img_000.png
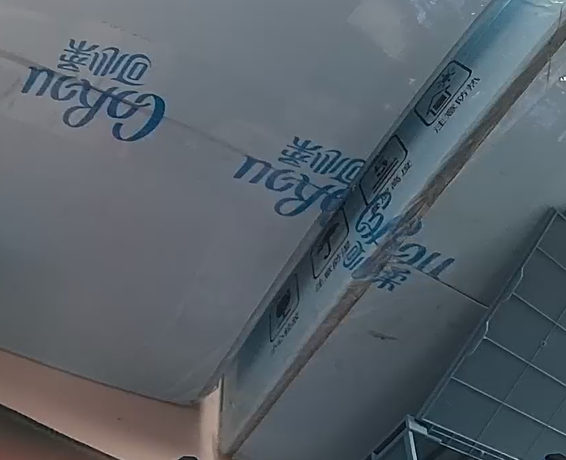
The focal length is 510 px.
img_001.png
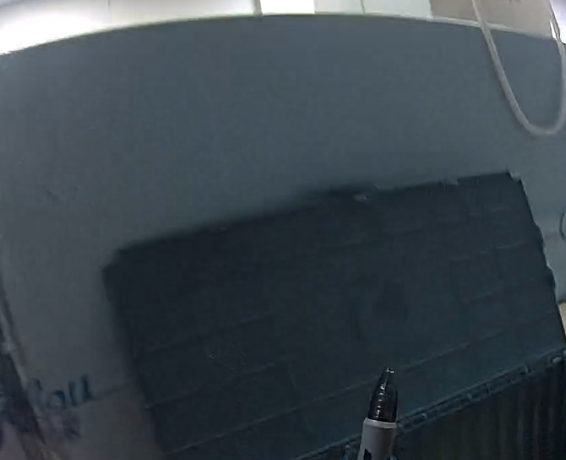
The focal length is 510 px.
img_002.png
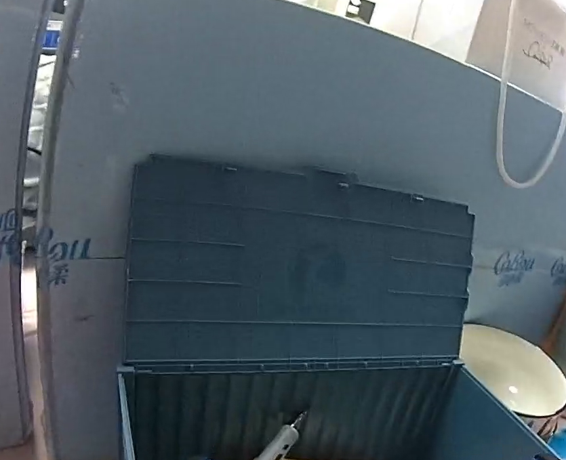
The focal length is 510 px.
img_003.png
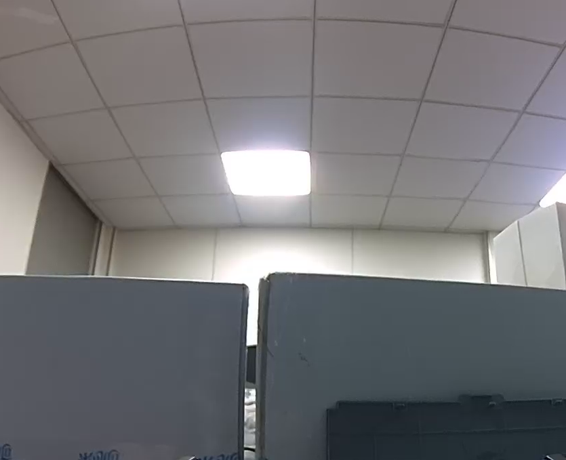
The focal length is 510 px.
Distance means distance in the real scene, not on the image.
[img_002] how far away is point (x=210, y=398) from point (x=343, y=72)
7.3 inches

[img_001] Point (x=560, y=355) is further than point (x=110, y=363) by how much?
1.6 inches

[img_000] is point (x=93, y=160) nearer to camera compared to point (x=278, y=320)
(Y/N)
Y

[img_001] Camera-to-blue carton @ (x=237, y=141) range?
8.2 inches

